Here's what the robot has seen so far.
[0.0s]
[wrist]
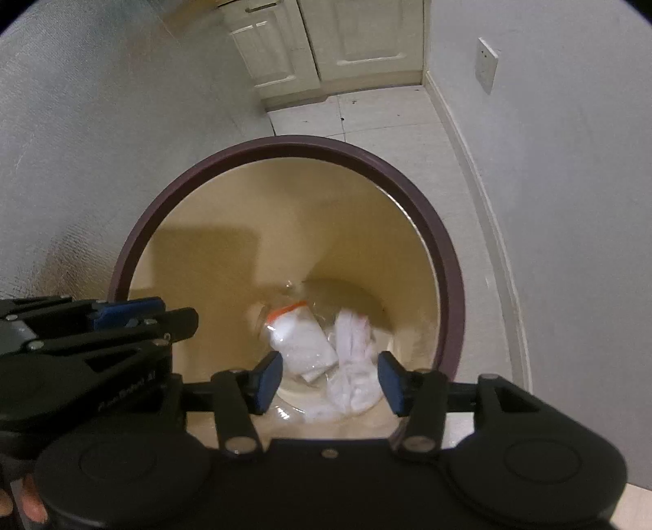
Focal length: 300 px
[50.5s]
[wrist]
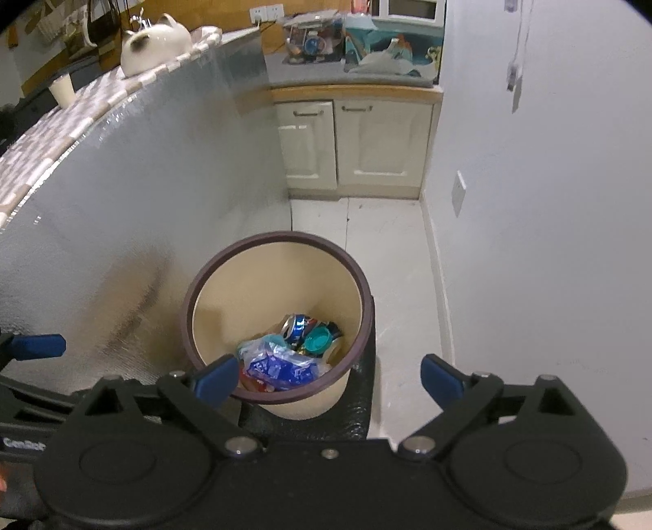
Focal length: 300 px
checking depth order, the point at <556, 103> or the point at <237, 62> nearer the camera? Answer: Pretty sure it's the point at <556, 103>.
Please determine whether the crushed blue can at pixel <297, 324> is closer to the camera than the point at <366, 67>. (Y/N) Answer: Y
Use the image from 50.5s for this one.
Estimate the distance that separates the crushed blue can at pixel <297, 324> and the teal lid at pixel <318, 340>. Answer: Somewhere around 1.9 in.
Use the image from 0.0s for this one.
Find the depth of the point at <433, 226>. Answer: The camera is 6.9 in from the point at <433, 226>.
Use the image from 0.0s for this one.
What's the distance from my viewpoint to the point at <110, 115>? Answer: Roughly 9.4 in from the viewpoint.
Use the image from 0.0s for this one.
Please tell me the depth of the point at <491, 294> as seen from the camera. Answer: The depth is 25.9 in.
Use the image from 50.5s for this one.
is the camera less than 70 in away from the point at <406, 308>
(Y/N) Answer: Y
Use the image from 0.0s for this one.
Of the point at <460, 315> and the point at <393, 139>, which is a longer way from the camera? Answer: Looks like the point at <393, 139>.
